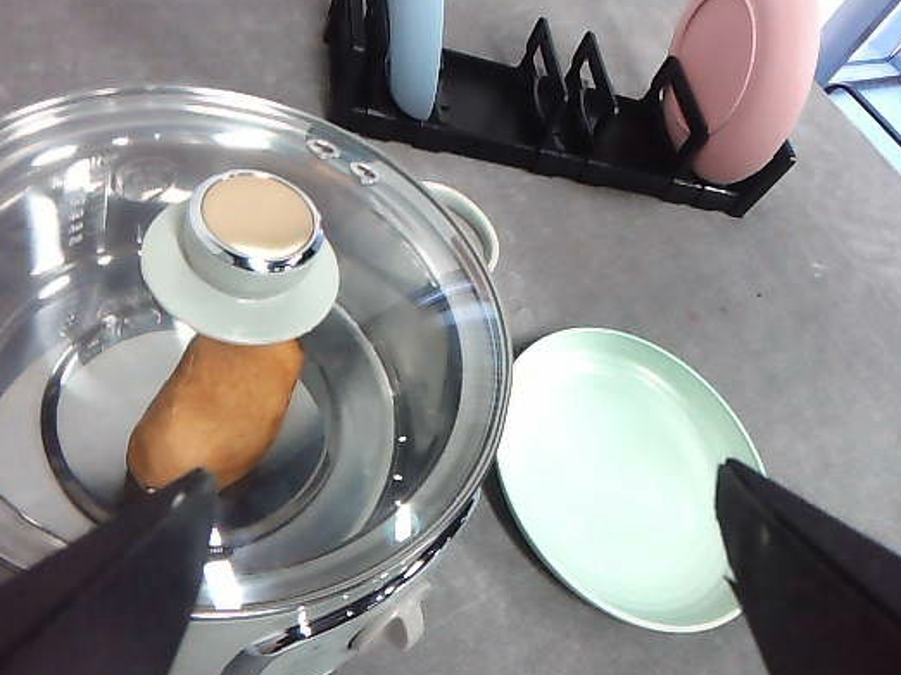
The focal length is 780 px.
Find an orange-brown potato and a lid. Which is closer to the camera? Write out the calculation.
Orange-brown potato: at (211, 418), depth: about 32.3 cm
Lid: at (44, 349), depth: about 37.0 cm
Depths: 32.3 < 37.0
Answer: orange-brown potato
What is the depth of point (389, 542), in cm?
29.4
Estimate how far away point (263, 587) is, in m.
0.268
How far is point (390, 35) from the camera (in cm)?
54.5
